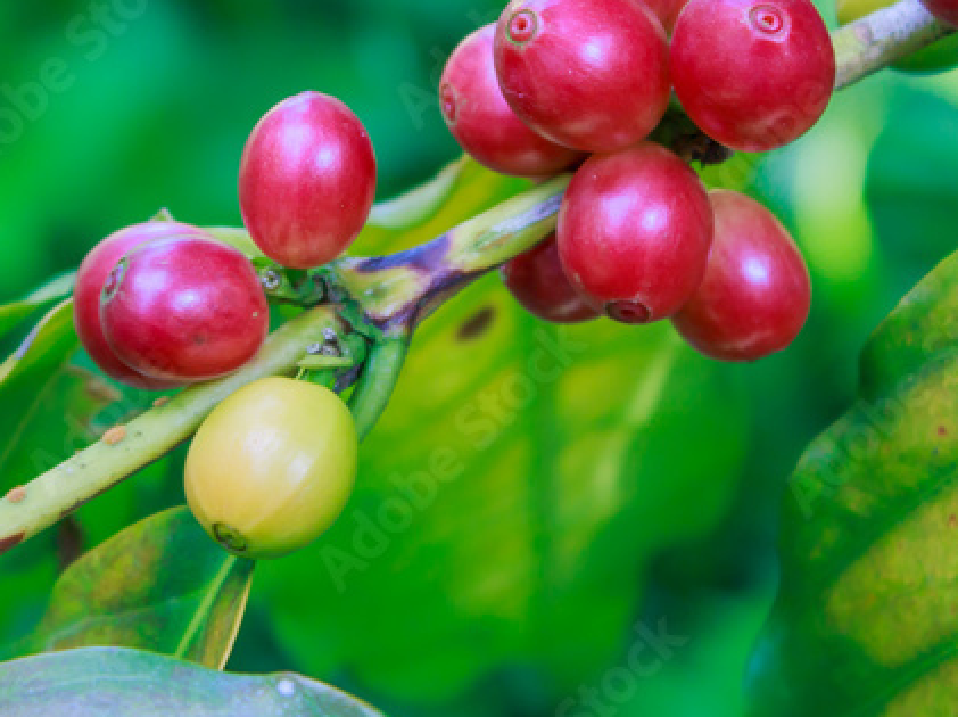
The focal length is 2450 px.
What's the depth of the green leaf at x=151, y=595 in this frame? 20.7cm
